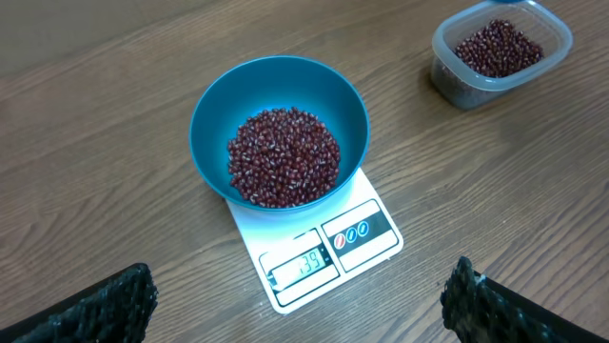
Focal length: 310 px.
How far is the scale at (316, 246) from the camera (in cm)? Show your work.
True span ≈ 15.2 cm
Opposite edges: (252, 260), (380, 200)
Apparent span = √((380 - 252)² + (260 - 200)²) = 141 px
Distance = focal length · true span / apparent span = 310 · 15.2 / 141 = 33.4 cm
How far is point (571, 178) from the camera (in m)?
0.38
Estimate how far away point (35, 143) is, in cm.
40.5
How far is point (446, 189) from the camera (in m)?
0.37
